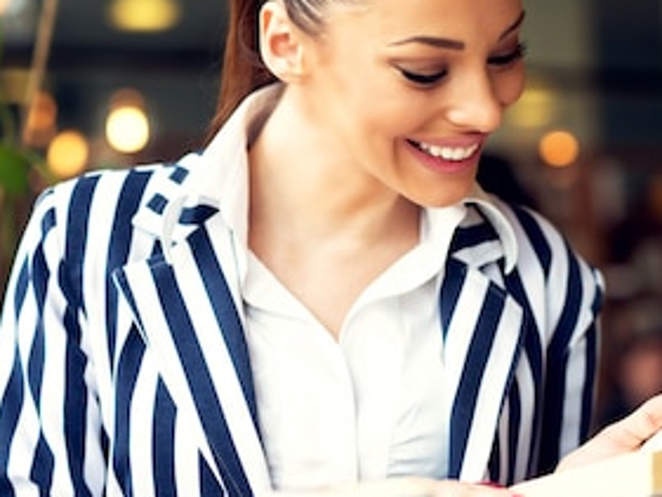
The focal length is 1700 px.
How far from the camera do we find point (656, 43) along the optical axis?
31.6 feet

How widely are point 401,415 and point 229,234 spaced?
24 centimetres

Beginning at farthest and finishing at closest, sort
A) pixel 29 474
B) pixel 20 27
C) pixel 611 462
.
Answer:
pixel 20 27 → pixel 29 474 → pixel 611 462

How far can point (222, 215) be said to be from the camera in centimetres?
166

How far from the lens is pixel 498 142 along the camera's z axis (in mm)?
9231

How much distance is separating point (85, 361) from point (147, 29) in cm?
742

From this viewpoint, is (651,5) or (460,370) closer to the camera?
(460,370)

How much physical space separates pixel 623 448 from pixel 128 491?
51 cm

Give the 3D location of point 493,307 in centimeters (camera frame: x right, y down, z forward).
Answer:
(16, 6, 169)

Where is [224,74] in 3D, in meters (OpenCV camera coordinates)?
(-0.12, -0.19, 1.89)

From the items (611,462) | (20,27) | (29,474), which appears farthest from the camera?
(20,27)

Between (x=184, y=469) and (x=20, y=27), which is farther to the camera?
(x=20, y=27)

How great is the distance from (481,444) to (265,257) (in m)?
0.29

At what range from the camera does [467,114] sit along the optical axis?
4.94 feet

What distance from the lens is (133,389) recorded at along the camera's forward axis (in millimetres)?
1595

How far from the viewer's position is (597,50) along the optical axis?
31.4ft

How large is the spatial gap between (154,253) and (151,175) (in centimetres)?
12

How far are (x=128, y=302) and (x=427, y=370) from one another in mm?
299

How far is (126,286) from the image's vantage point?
1.60 m

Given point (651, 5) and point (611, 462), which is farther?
point (651, 5)

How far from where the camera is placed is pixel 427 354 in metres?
1.68

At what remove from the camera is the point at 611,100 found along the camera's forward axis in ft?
31.2

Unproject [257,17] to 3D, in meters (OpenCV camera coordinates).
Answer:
(-0.08, -0.25, 1.84)
